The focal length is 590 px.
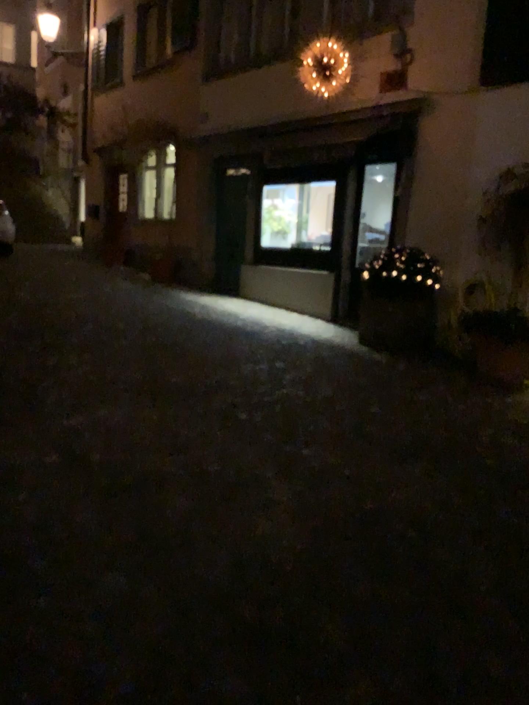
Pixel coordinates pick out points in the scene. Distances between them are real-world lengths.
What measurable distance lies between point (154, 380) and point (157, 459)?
149cm

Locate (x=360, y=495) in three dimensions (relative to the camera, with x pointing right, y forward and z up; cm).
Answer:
(50, 305, -78)

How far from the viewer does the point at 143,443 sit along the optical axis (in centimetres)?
350

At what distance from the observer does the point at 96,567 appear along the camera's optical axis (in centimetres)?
227

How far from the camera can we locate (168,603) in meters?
2.12

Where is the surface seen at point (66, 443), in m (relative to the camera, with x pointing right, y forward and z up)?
(-1.14, 3.42, -0.57)

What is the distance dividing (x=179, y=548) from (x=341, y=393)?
8.46 ft

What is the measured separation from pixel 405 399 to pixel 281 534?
8.05 ft

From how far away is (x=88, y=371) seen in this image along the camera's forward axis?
188 inches

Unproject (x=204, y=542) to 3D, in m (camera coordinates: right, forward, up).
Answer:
(-0.25, 2.52, -0.84)

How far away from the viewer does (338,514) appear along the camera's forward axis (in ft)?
9.32

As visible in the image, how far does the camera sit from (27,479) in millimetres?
2916

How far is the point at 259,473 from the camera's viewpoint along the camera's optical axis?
3.22 m

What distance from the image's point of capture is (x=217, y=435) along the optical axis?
12.2 feet

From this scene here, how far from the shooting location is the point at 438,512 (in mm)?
2910
